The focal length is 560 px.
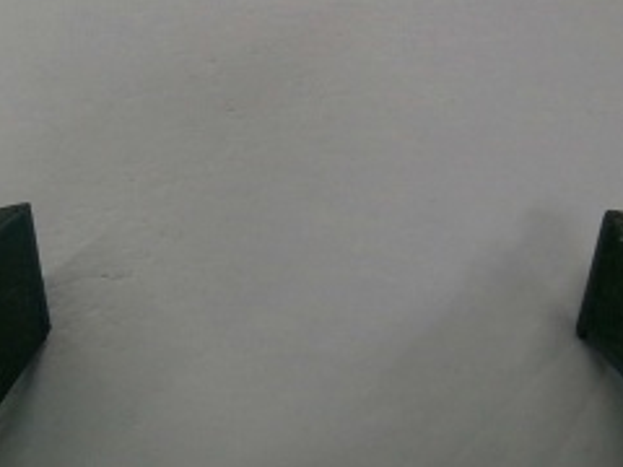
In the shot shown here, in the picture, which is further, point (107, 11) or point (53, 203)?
point (107, 11)

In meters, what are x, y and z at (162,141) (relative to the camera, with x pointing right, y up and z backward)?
(-0.030, 0.019, -0.112)

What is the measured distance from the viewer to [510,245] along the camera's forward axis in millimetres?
110

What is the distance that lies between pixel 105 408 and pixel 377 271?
5.3cm

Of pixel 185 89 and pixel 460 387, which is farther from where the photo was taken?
pixel 185 89

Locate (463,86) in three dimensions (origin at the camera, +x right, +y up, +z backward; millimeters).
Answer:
(33, 32, -126)

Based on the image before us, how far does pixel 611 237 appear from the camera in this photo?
0.277ft

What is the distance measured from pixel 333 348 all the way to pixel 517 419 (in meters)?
0.033

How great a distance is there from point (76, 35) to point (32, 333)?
0.233ft

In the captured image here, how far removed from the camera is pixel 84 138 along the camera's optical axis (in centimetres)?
11.1

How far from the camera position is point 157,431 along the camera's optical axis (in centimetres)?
8.8

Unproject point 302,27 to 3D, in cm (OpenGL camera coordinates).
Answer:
(-0.2, 4.7, -12.9)

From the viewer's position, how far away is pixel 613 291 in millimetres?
85

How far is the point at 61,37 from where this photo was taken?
121 mm

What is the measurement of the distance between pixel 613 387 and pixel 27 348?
97 mm

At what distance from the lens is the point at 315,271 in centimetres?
10.3

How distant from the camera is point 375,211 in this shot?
0.110 m

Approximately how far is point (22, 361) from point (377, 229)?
0.065 metres

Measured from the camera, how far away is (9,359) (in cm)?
7.4

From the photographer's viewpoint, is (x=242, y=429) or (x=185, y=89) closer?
(x=242, y=429)

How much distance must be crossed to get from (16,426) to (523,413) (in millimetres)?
83
